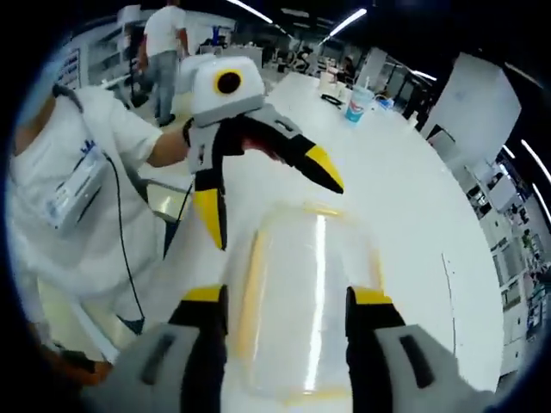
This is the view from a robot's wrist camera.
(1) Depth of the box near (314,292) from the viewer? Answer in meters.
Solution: Estimated at 0.229 meters.
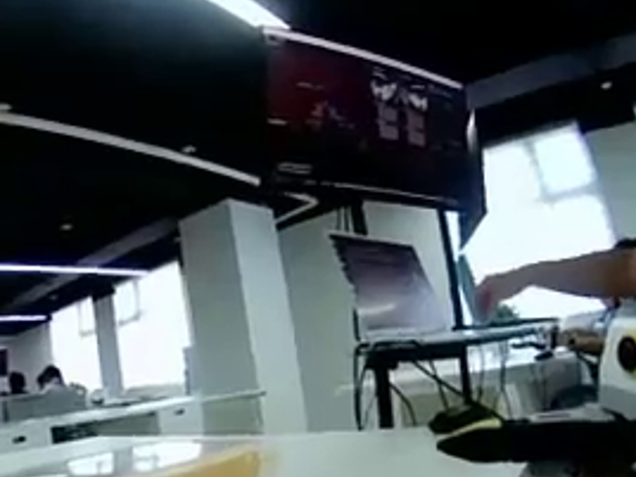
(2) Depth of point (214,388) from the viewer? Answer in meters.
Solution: Estimated at 4.482 meters.
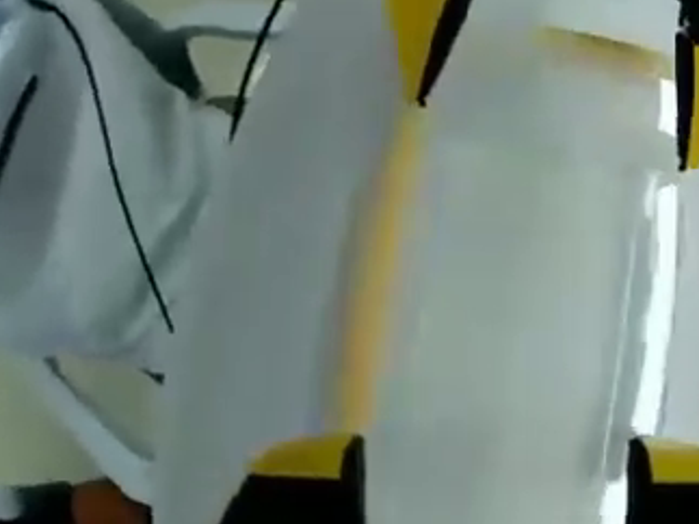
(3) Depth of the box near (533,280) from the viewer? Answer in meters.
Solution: Estimated at 0.201 meters.
